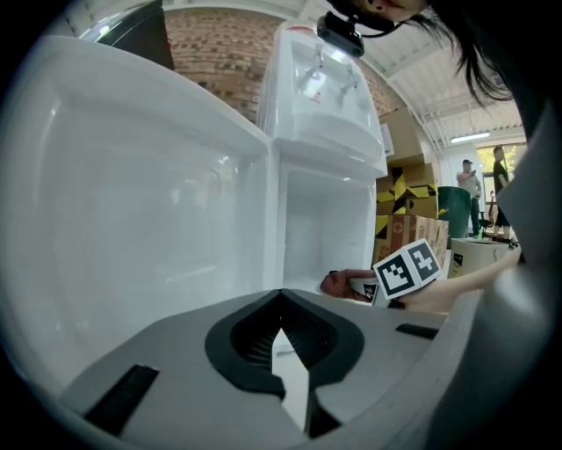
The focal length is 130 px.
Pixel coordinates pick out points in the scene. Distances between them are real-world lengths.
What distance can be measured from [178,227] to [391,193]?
0.745 m

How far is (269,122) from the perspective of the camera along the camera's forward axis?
0.621ft

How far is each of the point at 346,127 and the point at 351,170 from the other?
0.106m

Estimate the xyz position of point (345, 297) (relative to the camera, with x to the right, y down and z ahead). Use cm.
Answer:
(16.7, 19.1, 29.3)

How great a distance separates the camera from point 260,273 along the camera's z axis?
7.15 inches

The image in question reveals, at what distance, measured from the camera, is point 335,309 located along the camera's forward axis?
70 millimetres

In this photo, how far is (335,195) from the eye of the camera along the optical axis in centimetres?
39.9

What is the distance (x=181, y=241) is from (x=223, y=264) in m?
0.063

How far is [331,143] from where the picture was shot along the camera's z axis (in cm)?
20.1

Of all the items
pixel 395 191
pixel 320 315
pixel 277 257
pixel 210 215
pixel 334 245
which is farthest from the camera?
pixel 395 191

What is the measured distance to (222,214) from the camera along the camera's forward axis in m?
0.159

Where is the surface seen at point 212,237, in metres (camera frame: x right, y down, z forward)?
(-0.081, 0.018, 0.149)

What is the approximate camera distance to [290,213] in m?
0.412

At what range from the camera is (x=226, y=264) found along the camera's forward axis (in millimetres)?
166

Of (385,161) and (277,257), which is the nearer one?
(277,257)

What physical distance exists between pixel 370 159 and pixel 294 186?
7.36 inches

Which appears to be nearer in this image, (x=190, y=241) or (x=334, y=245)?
(x=190, y=241)
